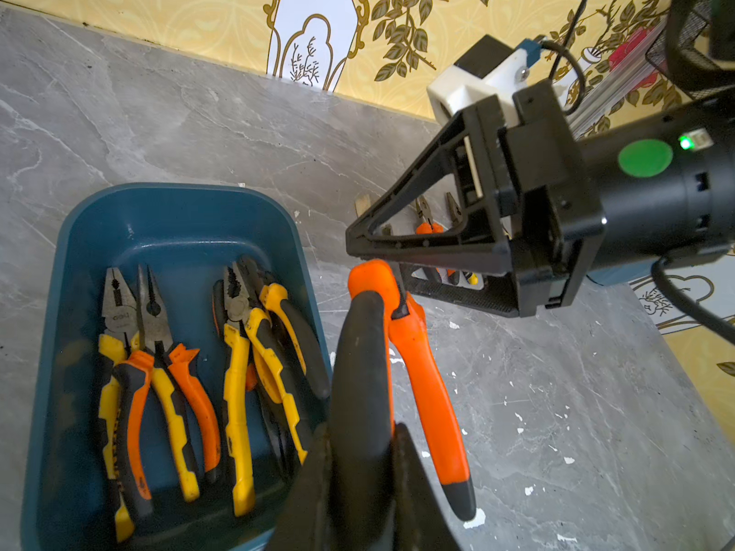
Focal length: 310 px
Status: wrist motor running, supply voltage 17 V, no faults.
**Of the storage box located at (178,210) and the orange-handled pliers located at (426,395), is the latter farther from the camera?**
no

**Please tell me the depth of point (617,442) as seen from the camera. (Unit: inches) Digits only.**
16.5

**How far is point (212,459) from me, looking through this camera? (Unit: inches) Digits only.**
8.6

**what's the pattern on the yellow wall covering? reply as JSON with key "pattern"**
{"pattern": "leafy branches"}

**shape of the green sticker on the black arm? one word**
Round

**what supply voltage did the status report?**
17 V

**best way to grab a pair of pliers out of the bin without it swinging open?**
Grip both handles together

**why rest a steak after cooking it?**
Resting lets the juices settle back into the meat so fewer run out when you cut it.

